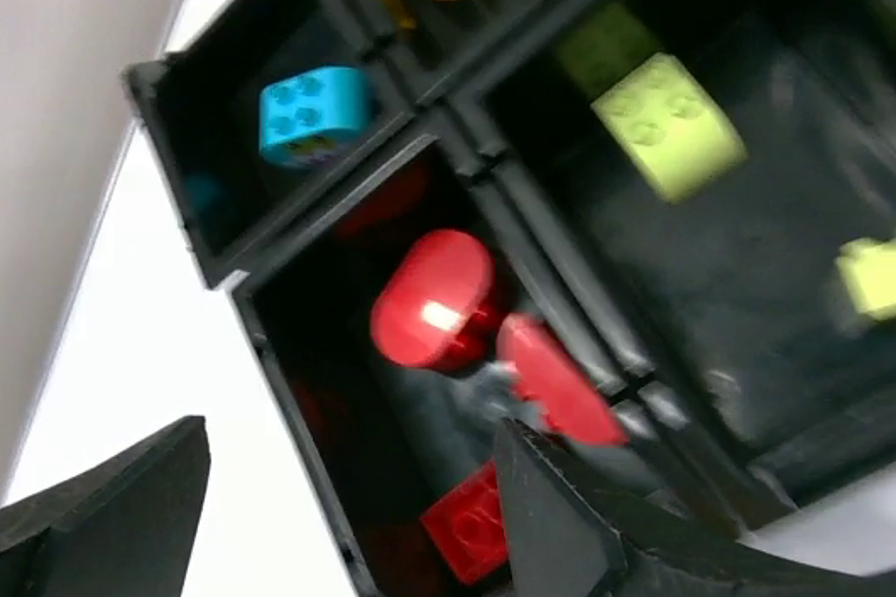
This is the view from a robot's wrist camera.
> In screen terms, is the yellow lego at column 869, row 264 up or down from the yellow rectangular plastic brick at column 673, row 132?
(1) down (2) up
(1)
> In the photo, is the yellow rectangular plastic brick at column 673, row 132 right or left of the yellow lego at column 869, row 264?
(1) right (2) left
(2)
